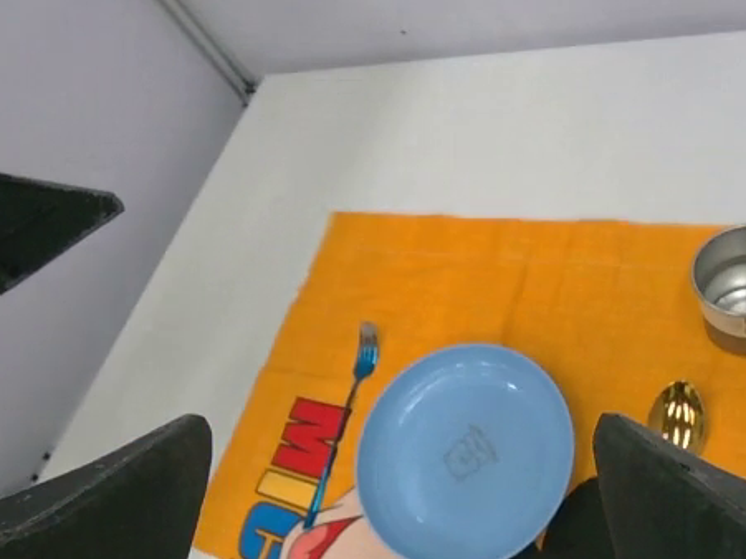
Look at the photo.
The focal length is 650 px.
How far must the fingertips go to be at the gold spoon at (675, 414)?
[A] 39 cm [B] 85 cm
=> A
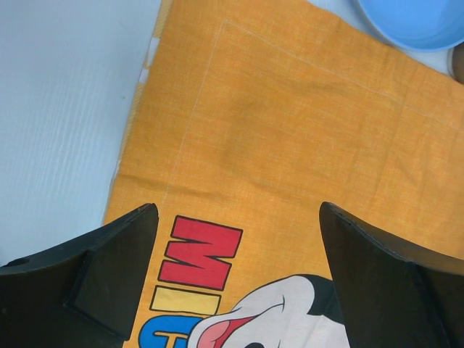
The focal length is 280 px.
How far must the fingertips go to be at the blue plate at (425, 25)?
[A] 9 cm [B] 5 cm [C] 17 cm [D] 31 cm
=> D
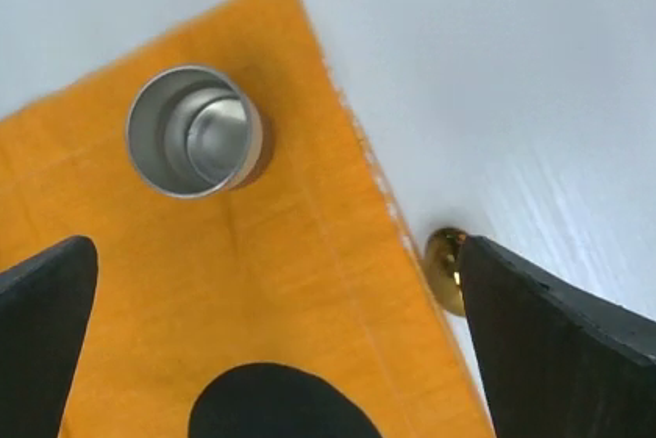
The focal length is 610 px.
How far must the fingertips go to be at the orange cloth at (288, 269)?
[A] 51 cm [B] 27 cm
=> B
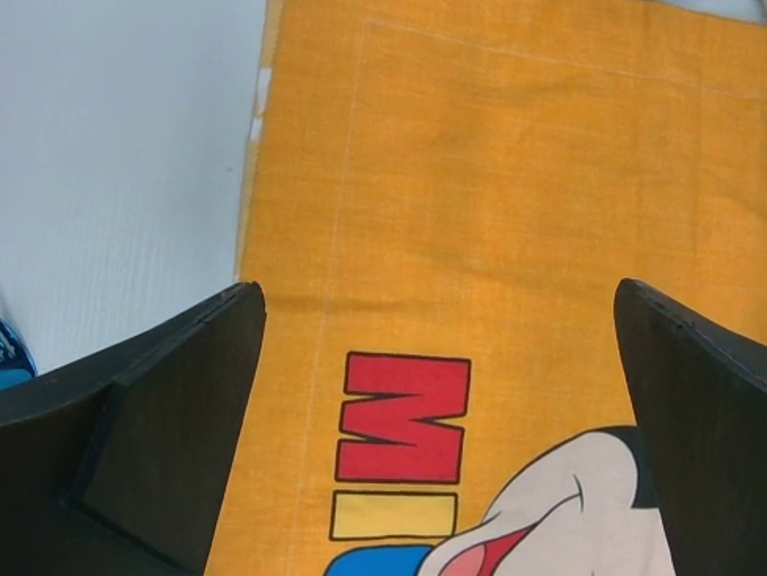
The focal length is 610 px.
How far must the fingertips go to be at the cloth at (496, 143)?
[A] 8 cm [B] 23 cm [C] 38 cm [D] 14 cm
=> B
